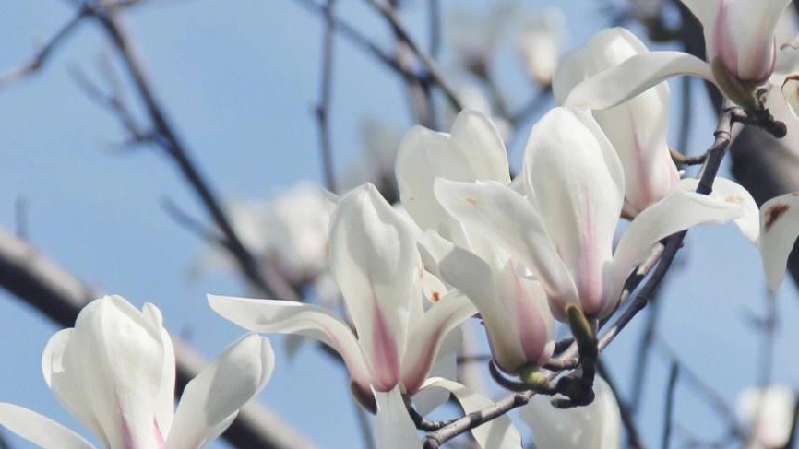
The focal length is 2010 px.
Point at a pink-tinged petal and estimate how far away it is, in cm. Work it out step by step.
Location: (577, 198)
Edges: (560, 108), (598, 314)
Size in pixels = sqrt((598 - 560)^2 + (314 - 108)^2) = 209 px
Physical size: about 7.8 cm
Distance from the camera = focal length * physical size / size in pixels = 2010 * 7.8 / 209 = 75.0 cm
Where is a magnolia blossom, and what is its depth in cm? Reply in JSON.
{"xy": [133, 401], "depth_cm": 78.3}
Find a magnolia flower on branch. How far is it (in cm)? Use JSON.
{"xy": [377, 323], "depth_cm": 77.4}
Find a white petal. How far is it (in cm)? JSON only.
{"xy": [213, 405], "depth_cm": 77.2}
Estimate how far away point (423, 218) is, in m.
0.781
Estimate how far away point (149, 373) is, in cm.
78.9
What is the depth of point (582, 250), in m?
0.744
